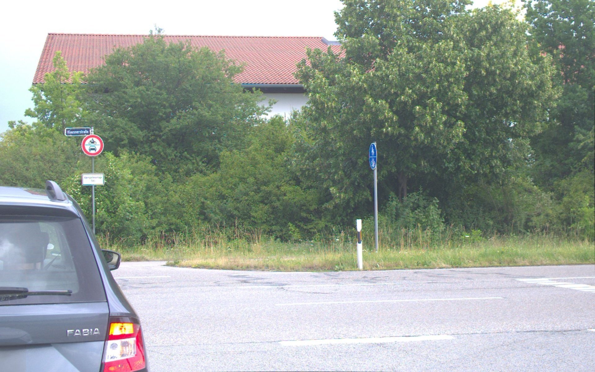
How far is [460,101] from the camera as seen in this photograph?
28571mm

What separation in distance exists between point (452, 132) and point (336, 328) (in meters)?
18.3

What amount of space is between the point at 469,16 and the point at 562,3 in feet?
27.0

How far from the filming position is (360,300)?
14.4 metres

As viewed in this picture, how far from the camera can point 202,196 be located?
3284 centimetres

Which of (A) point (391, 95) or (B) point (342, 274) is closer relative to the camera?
(B) point (342, 274)

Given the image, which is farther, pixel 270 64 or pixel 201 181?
pixel 270 64

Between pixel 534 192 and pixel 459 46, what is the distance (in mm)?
7871

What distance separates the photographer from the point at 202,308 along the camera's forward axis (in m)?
13.6

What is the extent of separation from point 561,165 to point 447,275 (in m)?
19.3

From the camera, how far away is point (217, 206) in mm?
33000

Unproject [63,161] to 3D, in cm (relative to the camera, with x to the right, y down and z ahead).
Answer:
(-755, -67, 3454)

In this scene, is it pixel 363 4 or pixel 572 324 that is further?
pixel 363 4

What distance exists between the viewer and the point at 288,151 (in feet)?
119

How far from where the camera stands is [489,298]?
14.3 m

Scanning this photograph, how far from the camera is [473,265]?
70.6 feet

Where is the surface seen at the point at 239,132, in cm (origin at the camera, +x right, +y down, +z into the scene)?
(-194, -169, 3668)

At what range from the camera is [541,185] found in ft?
112

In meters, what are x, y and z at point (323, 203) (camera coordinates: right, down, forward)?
(0.83, 0.62, 31.14)

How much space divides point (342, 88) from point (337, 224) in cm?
415

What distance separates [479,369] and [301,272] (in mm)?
12191

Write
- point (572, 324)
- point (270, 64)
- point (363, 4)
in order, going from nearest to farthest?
1. point (572, 324)
2. point (363, 4)
3. point (270, 64)

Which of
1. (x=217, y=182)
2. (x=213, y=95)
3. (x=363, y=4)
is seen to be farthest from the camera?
(x=213, y=95)
